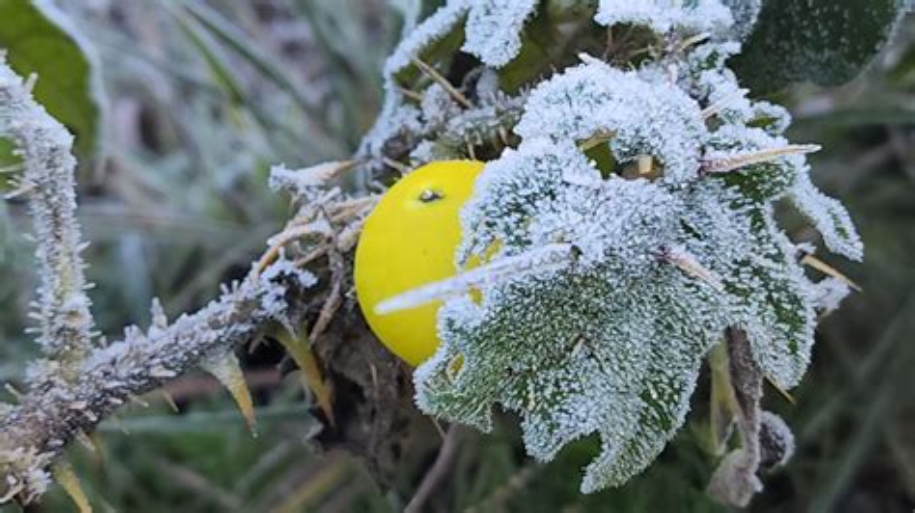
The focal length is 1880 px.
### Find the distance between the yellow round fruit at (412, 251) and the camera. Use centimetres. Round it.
25

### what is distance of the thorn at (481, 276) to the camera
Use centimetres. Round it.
23

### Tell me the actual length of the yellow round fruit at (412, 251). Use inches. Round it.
1

